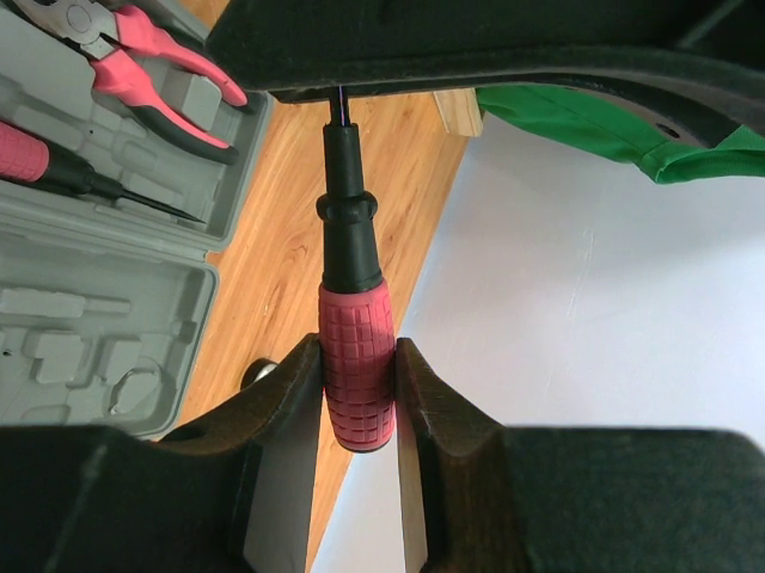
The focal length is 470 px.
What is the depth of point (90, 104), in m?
0.22
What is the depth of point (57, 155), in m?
0.21
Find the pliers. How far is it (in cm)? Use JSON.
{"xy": [104, 32], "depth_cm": 21.5}
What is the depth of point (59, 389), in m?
0.25
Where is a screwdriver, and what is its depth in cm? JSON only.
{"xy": [356, 339], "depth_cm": 12.6}
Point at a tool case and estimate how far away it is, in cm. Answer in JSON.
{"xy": [110, 285], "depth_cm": 26.8}
